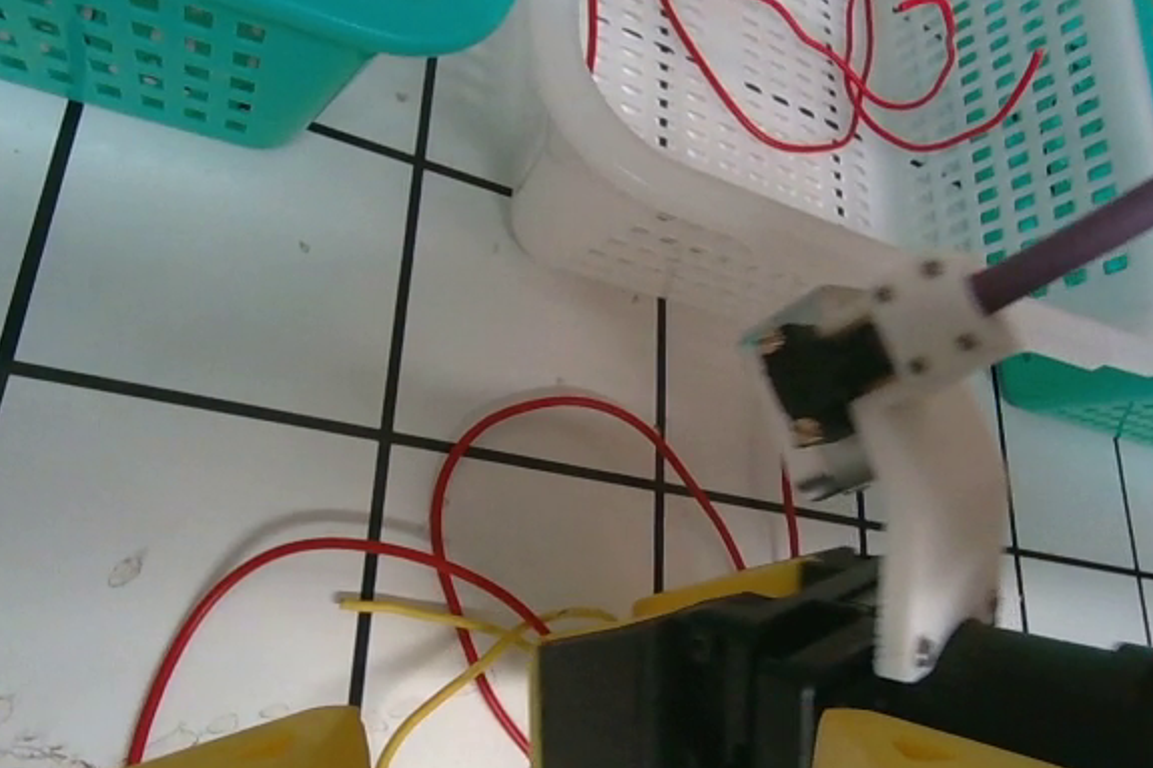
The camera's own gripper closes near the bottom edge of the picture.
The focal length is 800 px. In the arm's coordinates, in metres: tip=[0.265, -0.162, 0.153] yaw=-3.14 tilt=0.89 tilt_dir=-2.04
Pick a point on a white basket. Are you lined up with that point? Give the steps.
White basket: pixel (742, 235)
Spot straight below the gripper: (325, 721)
Error right in the image ≈ 0.065 m
Error up in the image ≈ 0.112 m
Image right, in the arm's axes = (cos(yaw), sin(yaw)) = (cos(-3.14), sin(-3.14)) = (-1.000, -0.002)
Image up, in the arm's axes = (-sin(yaw), cos(yaw)) = (0.002, -1.000)
Move = error right × image right + error up × image up = 0.065 × (-1.000, -0.002) + 0.112 × (0.002, -1.000) = (-0.065, -0.112) m
Goal = tip + move = (0.265, -0.162) + (-0.065, -0.112) = (0.200, -0.274) m
Distance to move = √((-0.065)² + (-0.112)²) = 0.129 m
Lined up (within 0.02 m)? 0.129 ≥ 0.02, so no
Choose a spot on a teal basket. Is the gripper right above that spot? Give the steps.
Teal basket: pixel (203, 55)
Spot straight below the gripper: (325, 721)
Error right in the image ≈ -0.056 m
Error up in the image ≈ 0.151 m
Image right, in the arm's axes = (cos(yaw), sin(yaw)) = (cos(-3.14), sin(-3.14)) = (-1.000, -0.002)
Image up, in the arm's axes = (-sin(yaw), cos(yaw)) = (0.002, -1.000)
Move = error right × image right + error up × image up = -0.056 × (-1.000, -0.002) + 0.151 × (0.002, -1.000) = (0.056, -0.151) m
Goal = tip + move = (0.265, -0.162) + (0.056, -0.151) = (0.321, -0.313) m
Distance to move = √(0.056² + (-0.151)²) = 0.161 m
Lined up (within 0.02 m)? 0.161 ≥ 0.02, so no
